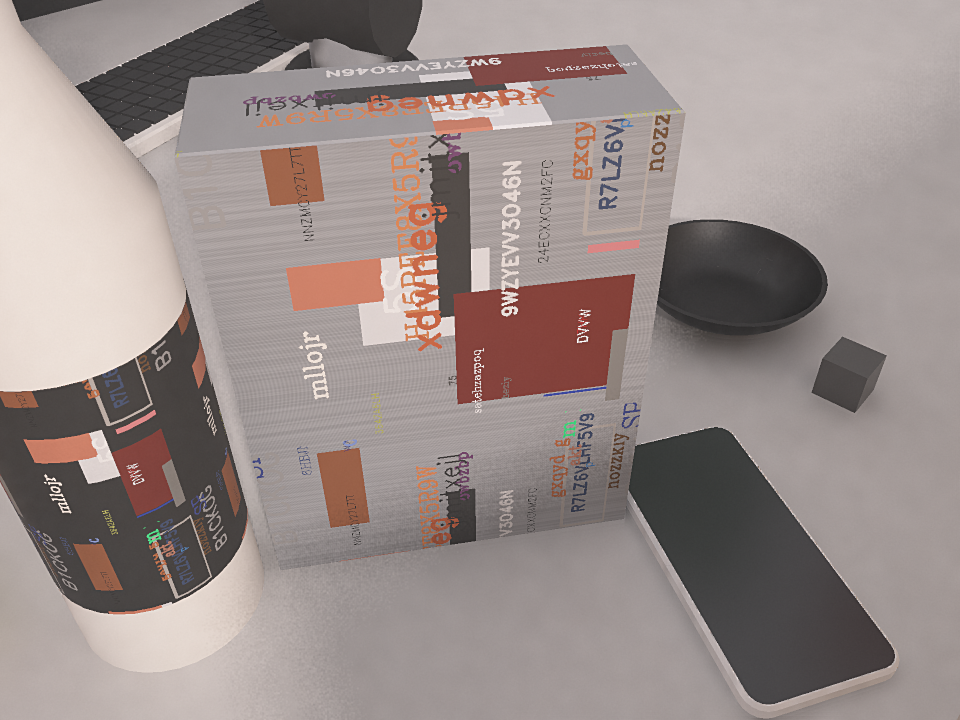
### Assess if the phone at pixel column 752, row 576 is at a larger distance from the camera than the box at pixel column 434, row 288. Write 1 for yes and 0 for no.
1

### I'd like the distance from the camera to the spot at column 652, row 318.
32.5 cm

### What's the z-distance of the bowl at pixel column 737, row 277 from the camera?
54.1 cm

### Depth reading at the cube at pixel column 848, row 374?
44.4 cm

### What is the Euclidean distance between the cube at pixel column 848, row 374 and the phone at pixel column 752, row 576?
13.6 cm

